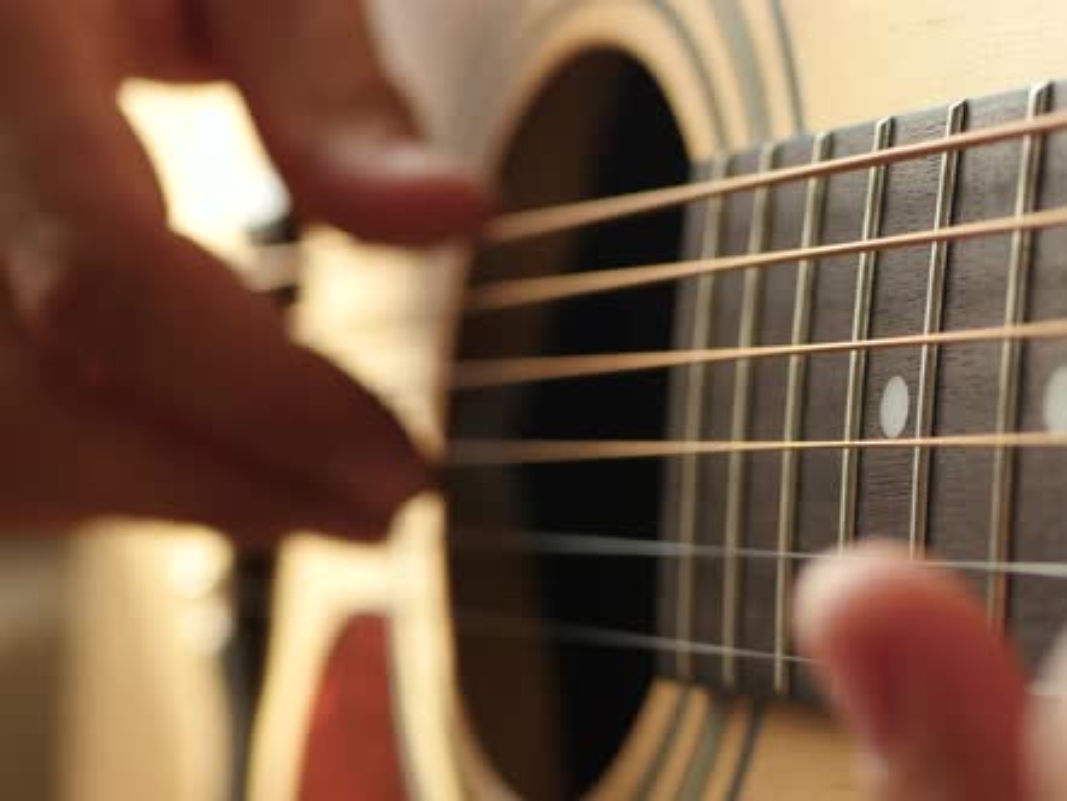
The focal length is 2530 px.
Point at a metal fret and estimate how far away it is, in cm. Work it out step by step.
Position in the image: (793, 418)
Edges: (778, 693), (821, 133)
Apparent span = sqrt((821 - 778)^2 + (693 - 133)^2) = 562 px
Actual span: about 5.6 cm
Distance from the camera = focal length * actual span / apparent span = 2530 * 5.6 / 562 = 25.2 cm
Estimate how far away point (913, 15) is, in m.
0.254
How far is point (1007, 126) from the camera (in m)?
0.230
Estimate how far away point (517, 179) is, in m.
0.318
